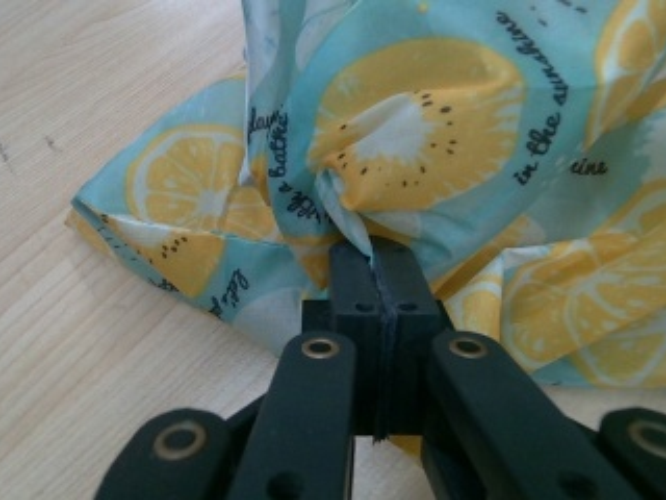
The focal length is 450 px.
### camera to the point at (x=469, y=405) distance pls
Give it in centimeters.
5.9 centimeters.

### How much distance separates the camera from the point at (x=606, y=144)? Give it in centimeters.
12.2 centimeters.

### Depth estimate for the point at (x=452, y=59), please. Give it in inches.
3.7 inches.

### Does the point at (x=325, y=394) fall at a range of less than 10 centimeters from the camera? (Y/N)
Y.

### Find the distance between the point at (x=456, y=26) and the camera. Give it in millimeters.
96 millimeters.

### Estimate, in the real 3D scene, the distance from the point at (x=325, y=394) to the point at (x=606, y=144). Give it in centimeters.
10.7 centimeters.

